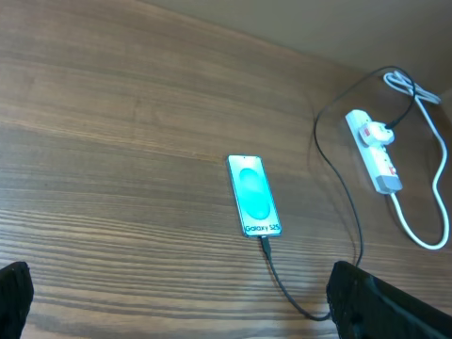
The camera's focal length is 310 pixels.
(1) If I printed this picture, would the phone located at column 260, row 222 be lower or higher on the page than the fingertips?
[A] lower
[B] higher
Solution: B
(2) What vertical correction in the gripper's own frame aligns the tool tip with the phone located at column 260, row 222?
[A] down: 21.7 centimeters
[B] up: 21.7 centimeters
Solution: A
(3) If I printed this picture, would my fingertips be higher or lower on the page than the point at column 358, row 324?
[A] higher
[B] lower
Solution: A
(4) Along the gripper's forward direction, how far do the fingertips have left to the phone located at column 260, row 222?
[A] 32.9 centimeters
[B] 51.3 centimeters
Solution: A
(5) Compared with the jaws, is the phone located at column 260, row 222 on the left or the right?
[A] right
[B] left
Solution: A
